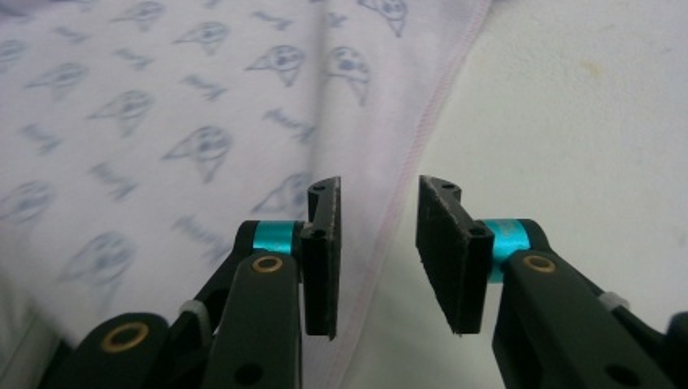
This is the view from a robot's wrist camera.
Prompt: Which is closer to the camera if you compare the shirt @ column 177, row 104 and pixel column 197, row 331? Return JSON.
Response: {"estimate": "pixel column 197, row 331"}

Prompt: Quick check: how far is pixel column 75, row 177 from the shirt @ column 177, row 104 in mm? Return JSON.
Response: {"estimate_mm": 55}

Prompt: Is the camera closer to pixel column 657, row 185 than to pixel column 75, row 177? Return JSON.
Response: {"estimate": true}

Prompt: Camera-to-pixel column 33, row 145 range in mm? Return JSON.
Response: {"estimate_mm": 167}

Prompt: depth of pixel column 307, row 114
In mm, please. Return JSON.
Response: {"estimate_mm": 162}

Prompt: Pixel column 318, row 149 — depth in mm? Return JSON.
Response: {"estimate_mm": 151}

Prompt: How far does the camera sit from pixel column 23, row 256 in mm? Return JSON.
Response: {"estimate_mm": 135}

